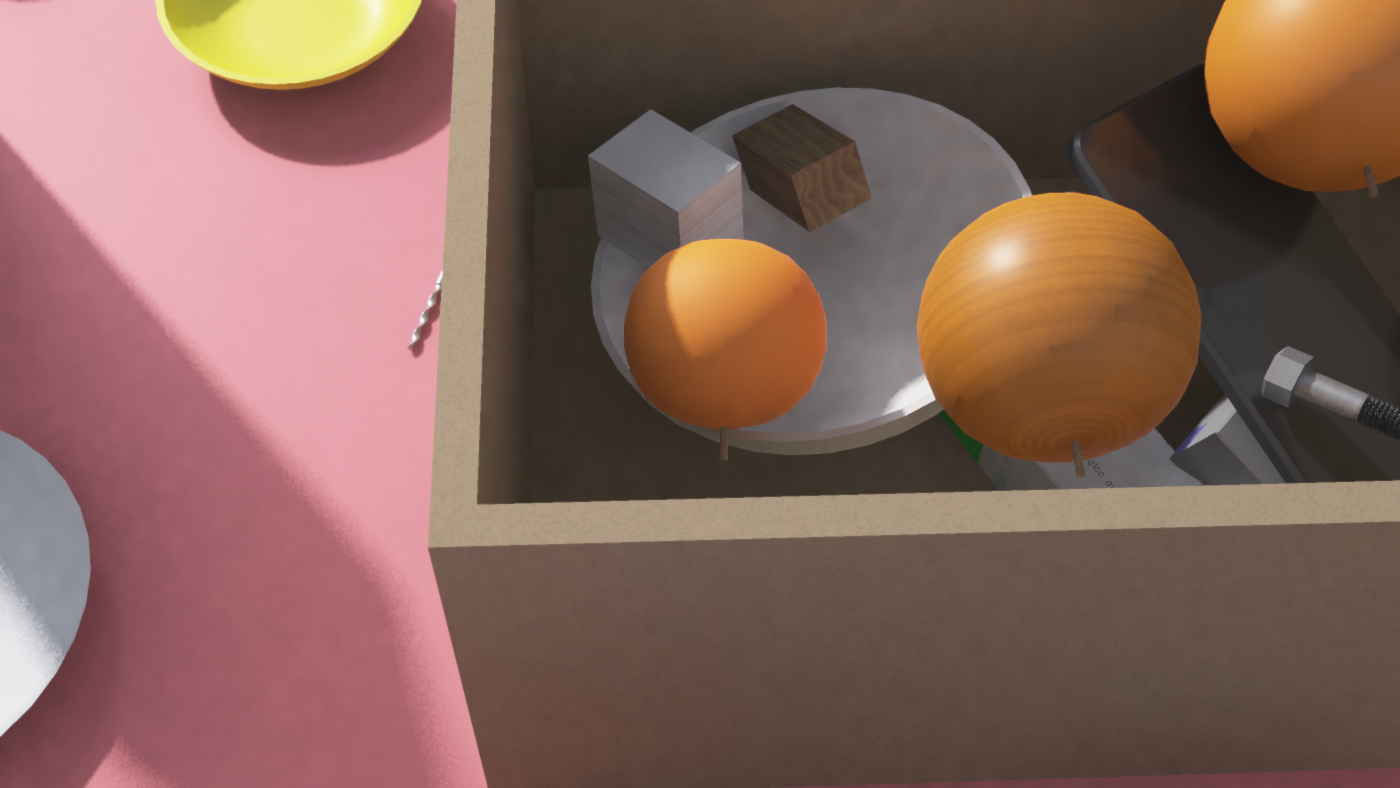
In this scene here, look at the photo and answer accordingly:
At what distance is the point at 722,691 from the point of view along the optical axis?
495mm

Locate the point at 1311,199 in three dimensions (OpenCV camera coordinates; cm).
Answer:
(20.9, -6.6, 59.5)

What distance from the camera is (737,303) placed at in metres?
0.510

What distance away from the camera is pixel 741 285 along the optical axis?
1.680ft

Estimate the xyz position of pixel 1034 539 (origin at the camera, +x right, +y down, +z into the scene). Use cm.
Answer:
(8.2, 3.5, 42.5)

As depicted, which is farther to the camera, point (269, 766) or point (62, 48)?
point (62, 48)

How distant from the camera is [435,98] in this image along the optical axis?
0.721 m

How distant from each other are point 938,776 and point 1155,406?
0.491 feet

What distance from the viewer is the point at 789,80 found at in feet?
2.117

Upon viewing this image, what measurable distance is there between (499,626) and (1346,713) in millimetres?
261

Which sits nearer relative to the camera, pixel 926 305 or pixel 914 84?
pixel 926 305

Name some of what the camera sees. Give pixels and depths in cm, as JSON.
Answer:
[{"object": "block", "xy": [802, 167], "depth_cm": 58.4}]

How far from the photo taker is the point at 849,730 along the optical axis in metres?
0.524

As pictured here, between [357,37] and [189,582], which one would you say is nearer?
[189,582]

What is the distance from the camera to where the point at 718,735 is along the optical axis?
1.716ft

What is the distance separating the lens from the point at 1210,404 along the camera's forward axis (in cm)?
64.1

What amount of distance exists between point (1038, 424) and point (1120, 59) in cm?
21.7

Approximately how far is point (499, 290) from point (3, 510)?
0.218m
